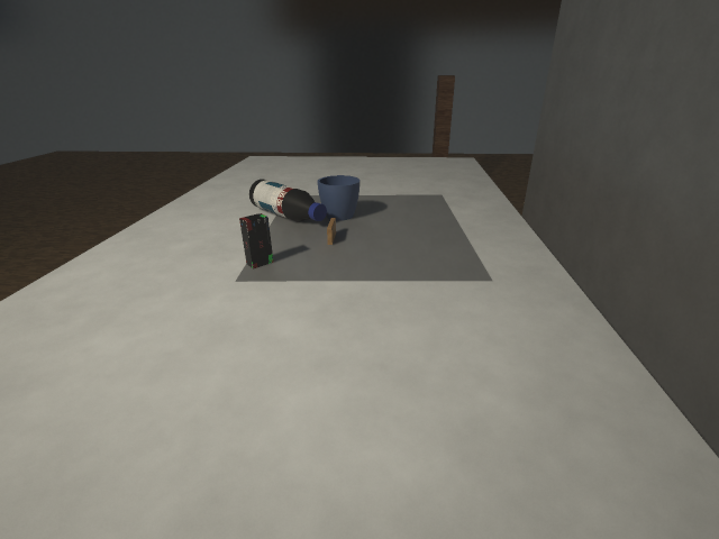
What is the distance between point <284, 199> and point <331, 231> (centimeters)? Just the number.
13.5
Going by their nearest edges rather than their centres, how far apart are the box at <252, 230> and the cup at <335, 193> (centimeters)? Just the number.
16.7
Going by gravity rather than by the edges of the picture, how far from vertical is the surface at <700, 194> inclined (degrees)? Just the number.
0
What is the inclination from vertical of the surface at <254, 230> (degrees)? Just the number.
0
